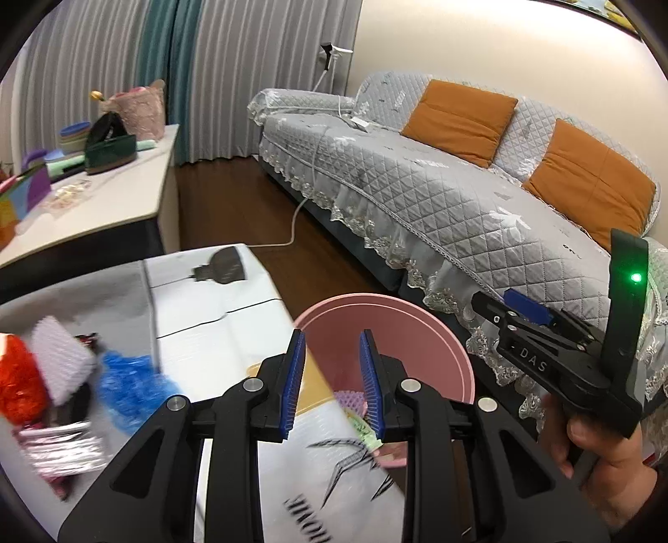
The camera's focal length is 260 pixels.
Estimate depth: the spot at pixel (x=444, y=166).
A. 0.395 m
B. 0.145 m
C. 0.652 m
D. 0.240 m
C

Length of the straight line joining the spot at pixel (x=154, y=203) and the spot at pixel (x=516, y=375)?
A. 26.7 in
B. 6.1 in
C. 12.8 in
A

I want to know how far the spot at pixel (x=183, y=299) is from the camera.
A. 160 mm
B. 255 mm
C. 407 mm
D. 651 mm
B

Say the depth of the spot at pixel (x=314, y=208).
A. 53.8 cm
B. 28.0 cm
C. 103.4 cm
C

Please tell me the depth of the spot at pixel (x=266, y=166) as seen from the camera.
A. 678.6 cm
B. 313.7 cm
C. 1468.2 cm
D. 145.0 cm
D

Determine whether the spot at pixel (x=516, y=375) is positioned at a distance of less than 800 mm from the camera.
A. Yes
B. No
A

